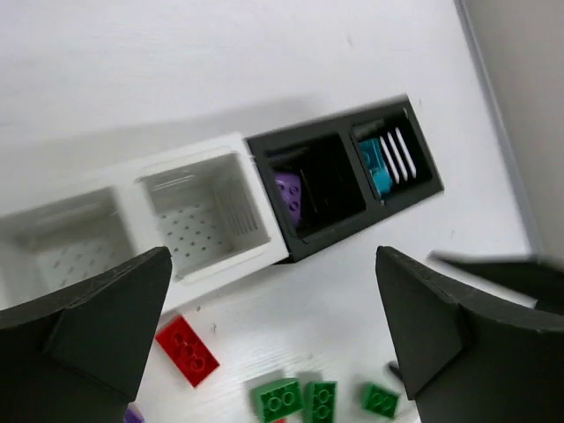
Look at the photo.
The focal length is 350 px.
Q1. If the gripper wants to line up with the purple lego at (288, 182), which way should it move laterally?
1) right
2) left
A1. 1

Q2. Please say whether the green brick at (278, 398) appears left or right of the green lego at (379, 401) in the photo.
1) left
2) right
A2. 1

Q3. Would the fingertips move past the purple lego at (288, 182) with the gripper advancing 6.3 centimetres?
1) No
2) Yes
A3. 1

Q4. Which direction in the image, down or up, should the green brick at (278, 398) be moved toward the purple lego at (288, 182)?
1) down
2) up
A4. 2

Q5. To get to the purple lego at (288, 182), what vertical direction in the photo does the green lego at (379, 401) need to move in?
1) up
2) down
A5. 1

